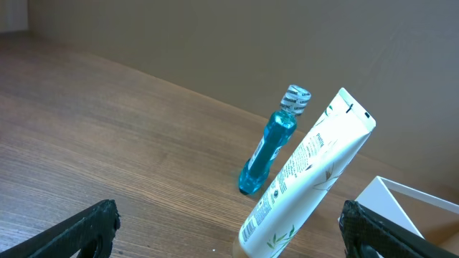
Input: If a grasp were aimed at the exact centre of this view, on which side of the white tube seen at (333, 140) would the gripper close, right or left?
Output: left
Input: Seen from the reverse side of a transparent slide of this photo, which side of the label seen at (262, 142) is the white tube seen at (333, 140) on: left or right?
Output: left
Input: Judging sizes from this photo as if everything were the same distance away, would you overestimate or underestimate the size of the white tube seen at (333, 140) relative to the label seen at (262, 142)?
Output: overestimate
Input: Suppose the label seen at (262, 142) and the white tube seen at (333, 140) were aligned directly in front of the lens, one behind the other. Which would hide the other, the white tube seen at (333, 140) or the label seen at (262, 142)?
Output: the white tube
